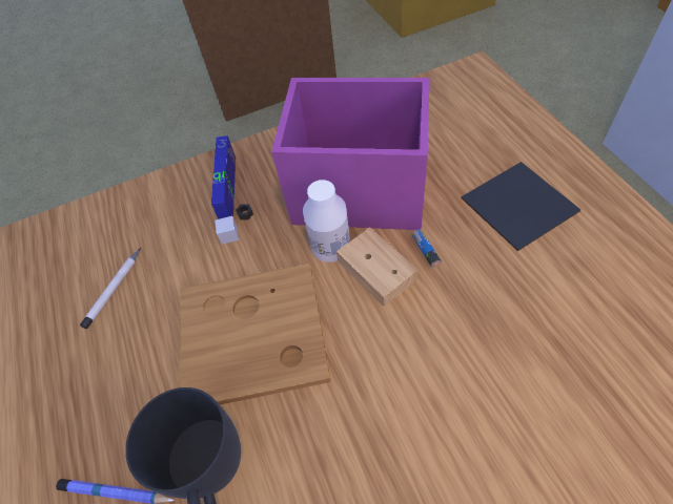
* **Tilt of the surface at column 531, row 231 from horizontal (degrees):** 0 deg
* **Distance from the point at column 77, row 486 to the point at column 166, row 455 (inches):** 3 in
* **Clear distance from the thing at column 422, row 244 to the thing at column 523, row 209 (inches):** 3 in
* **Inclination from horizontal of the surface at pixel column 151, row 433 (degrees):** 87 deg
